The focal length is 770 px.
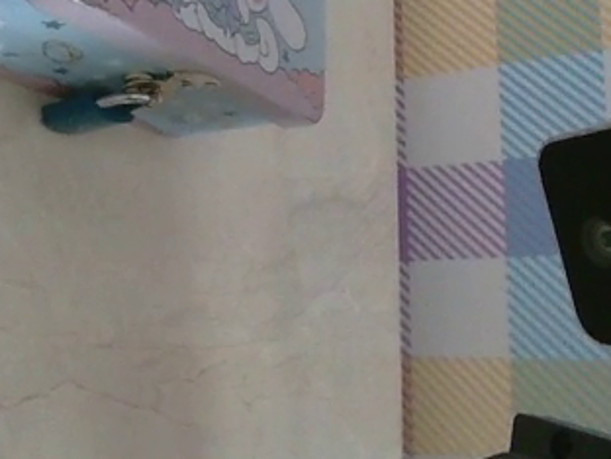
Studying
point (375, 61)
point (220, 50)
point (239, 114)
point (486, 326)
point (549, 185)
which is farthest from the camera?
point (486, 326)

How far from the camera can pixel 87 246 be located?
1.000 feet

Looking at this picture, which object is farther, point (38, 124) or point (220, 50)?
point (38, 124)

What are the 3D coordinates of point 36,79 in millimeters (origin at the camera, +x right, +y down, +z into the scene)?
(-96, -54, 268)

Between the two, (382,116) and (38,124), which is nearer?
(38,124)

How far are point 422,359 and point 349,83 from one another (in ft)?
0.914

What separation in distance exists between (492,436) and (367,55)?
1.133 ft

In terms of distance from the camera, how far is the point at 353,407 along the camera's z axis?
1.807 ft

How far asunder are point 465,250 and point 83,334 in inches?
18.67

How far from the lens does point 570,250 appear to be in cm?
15.3

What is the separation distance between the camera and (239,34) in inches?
10.85

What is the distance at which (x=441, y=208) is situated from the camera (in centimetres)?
72.6

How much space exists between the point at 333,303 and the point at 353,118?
0.470 ft

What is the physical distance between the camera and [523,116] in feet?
2.309

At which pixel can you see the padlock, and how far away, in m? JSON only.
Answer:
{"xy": [106, 106], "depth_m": 0.273}

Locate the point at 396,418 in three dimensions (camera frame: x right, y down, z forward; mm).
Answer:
(73, 153, 632)

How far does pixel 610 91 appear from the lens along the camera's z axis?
67.7cm

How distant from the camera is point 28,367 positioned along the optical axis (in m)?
0.272
